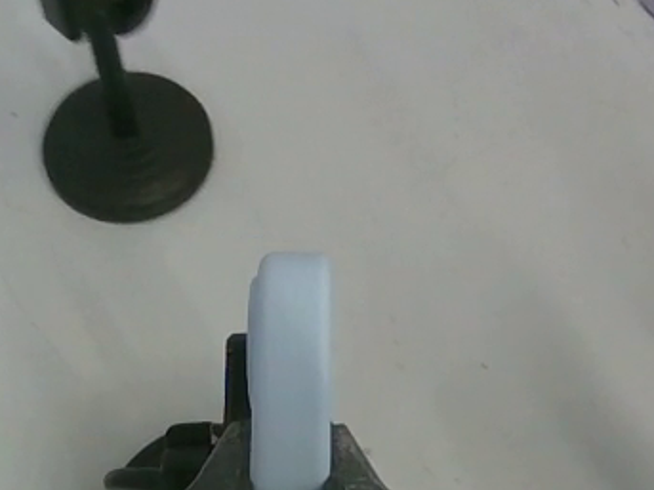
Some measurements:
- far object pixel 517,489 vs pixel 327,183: pixel 327,183
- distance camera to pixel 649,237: 51.2 cm
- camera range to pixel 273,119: 52.8 cm
